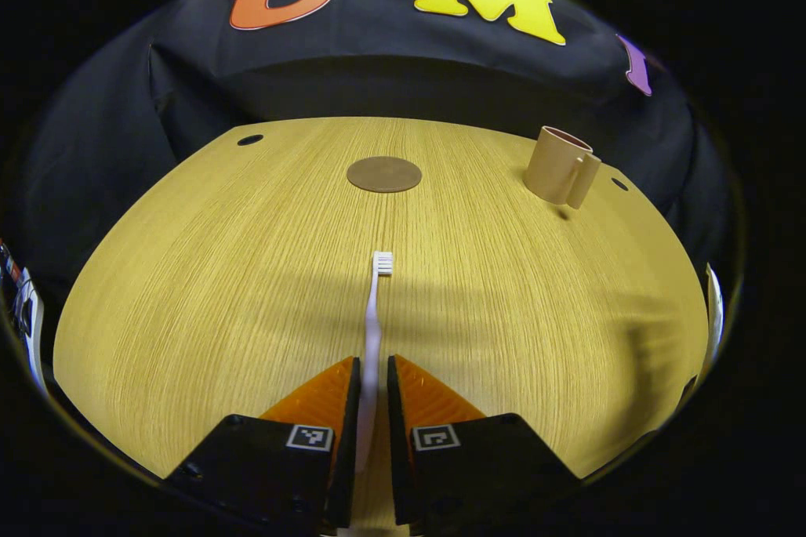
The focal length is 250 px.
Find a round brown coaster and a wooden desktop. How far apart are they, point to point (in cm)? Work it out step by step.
Round brown coaster: at (384, 173), depth: about 28.1 cm
Wooden desktop: at (208, 286), depth: about 17.7 cm
Difference in the image plane: about 20.8 cm
Depth difference = 28.1 - 17.7 = 10.4 cm
Total distance = sqrt(difference in the image plane^2 + depth difference^2) = sqrt(20.8^2 + 10.4^2) = 23.3 cm
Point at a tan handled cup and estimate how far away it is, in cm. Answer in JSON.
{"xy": [560, 176], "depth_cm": 22.5}
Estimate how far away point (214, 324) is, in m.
0.16
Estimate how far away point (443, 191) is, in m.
0.26
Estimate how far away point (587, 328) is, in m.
0.15
